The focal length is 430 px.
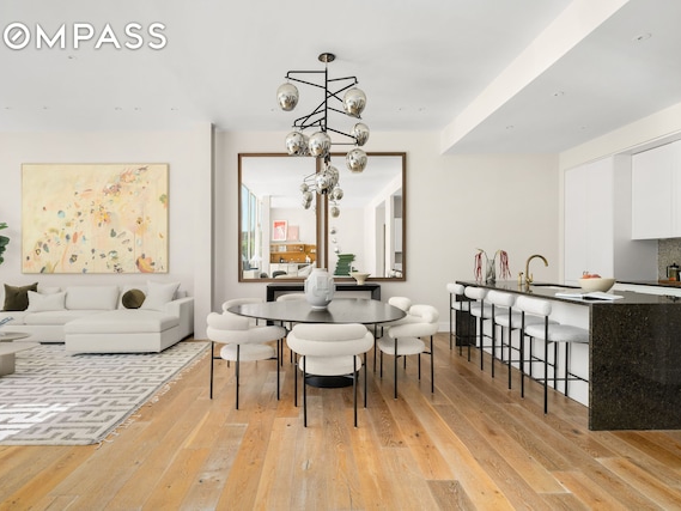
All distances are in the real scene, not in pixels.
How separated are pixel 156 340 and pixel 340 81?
11.8 ft

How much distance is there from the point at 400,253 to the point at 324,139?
3568 millimetres

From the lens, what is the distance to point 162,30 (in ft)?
12.0

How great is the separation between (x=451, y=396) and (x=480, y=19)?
10.0 feet

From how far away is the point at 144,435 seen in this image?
9.19 ft

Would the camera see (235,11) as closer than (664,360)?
No

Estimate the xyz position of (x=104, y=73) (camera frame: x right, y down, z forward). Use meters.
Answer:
(-2.47, -1.91, 4.51)

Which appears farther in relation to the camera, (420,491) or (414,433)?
(414,433)

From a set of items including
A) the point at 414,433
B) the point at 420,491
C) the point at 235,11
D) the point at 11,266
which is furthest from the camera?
the point at 11,266

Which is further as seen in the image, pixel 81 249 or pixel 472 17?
pixel 81 249

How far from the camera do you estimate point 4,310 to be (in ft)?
19.0

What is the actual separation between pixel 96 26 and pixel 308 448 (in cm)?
374

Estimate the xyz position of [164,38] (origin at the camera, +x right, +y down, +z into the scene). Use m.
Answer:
(-1.54, -1.89, 3.77)

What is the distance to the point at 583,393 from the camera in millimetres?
3428

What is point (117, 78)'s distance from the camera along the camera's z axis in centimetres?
464

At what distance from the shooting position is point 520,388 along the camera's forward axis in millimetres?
3841

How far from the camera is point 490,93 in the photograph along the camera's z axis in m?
4.82

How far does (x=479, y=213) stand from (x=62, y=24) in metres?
5.54

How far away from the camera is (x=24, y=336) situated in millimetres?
4520

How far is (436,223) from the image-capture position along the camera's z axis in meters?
6.60

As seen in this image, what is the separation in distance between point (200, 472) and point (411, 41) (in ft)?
12.0

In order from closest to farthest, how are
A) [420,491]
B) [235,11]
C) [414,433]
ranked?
[420,491] < [414,433] < [235,11]

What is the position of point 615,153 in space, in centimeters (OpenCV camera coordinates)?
(342, -127, 545)
